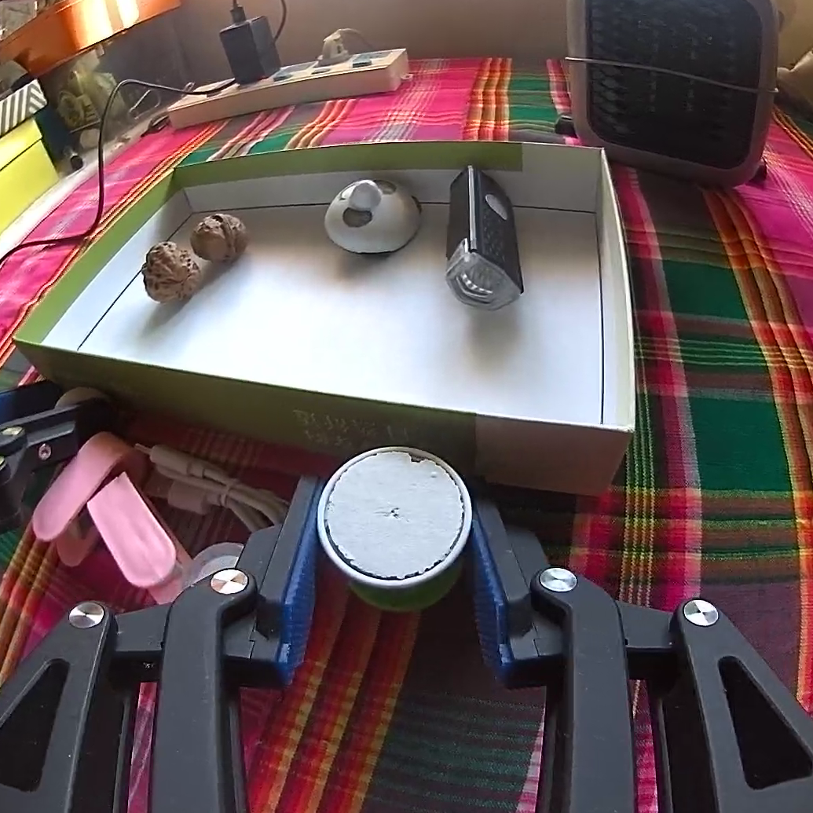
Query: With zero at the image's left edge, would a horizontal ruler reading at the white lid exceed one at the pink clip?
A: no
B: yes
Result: B
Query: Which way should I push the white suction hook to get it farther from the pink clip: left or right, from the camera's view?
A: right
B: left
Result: A
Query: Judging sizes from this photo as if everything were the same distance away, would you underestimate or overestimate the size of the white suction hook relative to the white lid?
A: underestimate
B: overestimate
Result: A
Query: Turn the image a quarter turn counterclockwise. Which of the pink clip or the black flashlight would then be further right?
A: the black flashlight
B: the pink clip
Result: B
